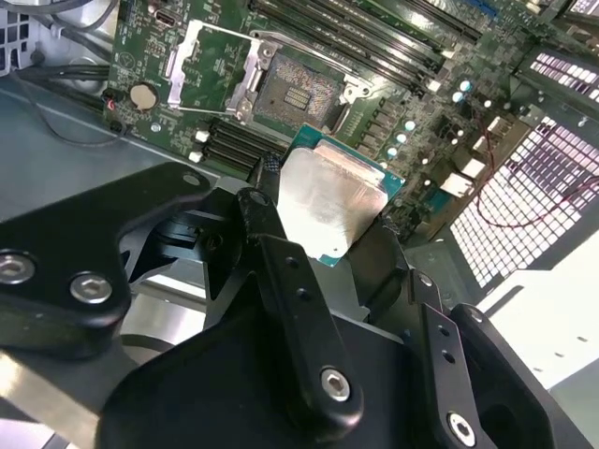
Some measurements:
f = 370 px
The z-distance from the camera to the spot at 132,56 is 0.28 m.
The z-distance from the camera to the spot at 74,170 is 0.26 m.
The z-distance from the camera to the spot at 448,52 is 0.27 m.
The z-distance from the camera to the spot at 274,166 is 0.14 m.
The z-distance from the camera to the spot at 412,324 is 0.09 m.
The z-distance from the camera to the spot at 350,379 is 0.06 m.
